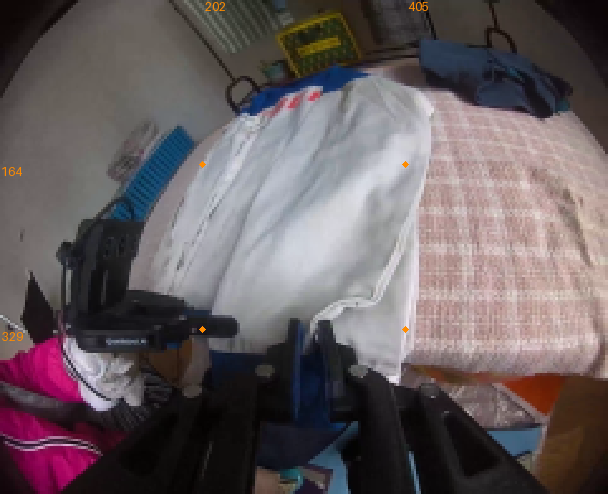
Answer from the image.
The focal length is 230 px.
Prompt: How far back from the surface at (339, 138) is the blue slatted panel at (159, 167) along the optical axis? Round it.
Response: 140 cm.

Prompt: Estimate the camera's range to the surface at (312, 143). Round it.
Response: 32 cm.

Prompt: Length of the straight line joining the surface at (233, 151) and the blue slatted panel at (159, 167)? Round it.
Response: 188 cm.

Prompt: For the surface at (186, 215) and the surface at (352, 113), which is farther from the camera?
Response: The surface at (186, 215).

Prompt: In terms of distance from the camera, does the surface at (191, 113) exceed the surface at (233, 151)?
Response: Yes.

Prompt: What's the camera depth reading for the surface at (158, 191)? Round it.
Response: 173 cm.

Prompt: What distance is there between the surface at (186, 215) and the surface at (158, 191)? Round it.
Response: 185 cm.

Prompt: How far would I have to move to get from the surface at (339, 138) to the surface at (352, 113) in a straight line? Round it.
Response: 7 cm.

